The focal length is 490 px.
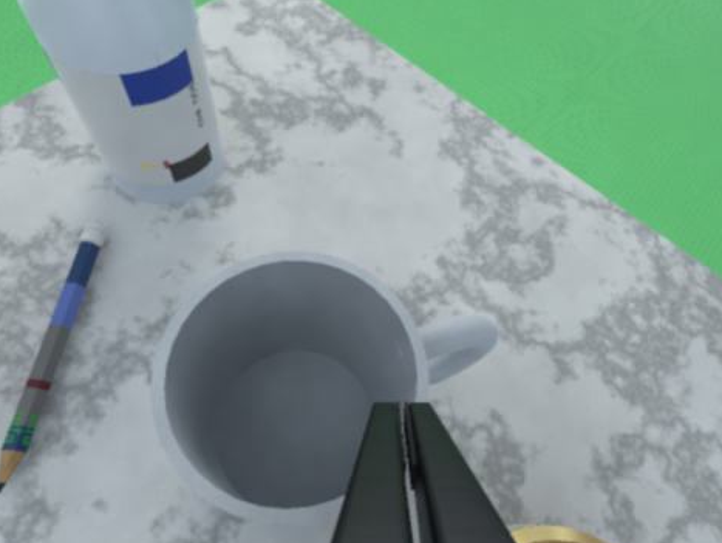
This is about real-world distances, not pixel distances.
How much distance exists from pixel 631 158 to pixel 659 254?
1552 millimetres

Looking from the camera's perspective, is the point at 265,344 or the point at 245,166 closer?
the point at 265,344

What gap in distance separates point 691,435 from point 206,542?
20.2 cm

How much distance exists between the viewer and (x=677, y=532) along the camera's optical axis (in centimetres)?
19.1

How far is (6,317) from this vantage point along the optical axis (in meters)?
0.199

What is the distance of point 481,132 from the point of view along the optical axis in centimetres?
27.8

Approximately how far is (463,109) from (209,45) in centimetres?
15.4

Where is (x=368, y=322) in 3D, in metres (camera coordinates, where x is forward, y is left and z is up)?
(0.151, -0.002, -0.016)

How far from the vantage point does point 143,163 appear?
0.205 meters

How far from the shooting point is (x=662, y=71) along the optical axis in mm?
1802

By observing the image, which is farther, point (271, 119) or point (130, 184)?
point (271, 119)

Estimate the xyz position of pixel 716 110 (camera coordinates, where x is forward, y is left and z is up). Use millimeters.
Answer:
(1736, -1281, 580)

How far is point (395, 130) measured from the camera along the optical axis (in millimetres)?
271

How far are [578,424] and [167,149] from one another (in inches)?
8.20

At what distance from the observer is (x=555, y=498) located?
192 millimetres

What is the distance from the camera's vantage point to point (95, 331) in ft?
0.659

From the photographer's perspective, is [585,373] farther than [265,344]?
Yes
